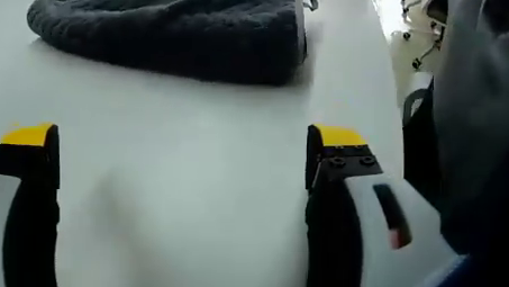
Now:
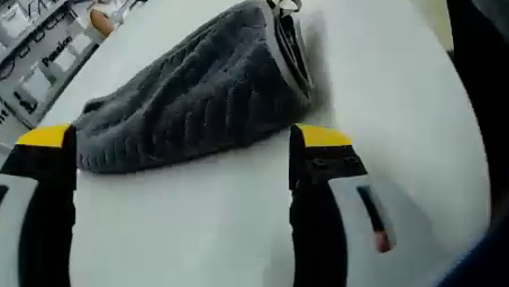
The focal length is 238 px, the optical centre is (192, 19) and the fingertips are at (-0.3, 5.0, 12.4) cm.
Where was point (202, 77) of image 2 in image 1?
[226, 9]
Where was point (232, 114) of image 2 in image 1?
[246, 47]
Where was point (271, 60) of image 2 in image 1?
[295, 25]
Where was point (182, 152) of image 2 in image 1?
[174, 61]
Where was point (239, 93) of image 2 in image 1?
[260, 35]
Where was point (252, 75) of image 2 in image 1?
[276, 27]
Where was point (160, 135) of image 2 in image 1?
[166, 35]
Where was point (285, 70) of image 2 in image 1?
[301, 40]
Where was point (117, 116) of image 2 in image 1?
[115, 4]
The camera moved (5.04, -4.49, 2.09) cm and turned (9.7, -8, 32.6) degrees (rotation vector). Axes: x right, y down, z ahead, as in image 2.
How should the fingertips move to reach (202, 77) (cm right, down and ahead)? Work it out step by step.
Match in image 1: (226, 9)
Lens distortion: small
Corrected for the turn = (226, 9) rotated by (-9.7, 8, -32.6) degrees = (259, 21)
Disparity in x = 259 - 202 = 57 px
Pixels from centre = 259 - 192 = 67 px
Depth = (focal length × move right - pixels from centre × move ahead) / disparity = (238 × 5.04 - 67 × 2.09) / 57 = (1199.52 - 140.03) / 57 = 1059.49 / 57 = 18.6 cm
Right of the camera = (x - centre x) × depth / focal length = (202 - 192) × 18.6 / 238 = 0.8 cm
Down from the camera = (y - centre y) × depth / focal length = (77 - 19) × 18.6 / 238 = 4.5 cm
Offset = (right, down, depth) - fingertips = (0.8, 4.5, 18.6) - (-0.3, 5.0, 12.4) = (1.1, -0.5, 6.2) cm
Between the fingers? no
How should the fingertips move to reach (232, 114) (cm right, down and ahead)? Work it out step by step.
Match in image 1: (246, 47)
Lens distortion: too large to triangulate
Estimated depth ≈ 14.4 cm
Right of the camera ≈ 2.5 cm
Down from the camera ≈ 6.1 cm
Offset = (right, down, depth) - fingertips = (2.5, 6.1, 14.4) - (-0.3, 5.0, 12.4) = (2.8, 1.1, 2.0) cm
Between the fingers? no
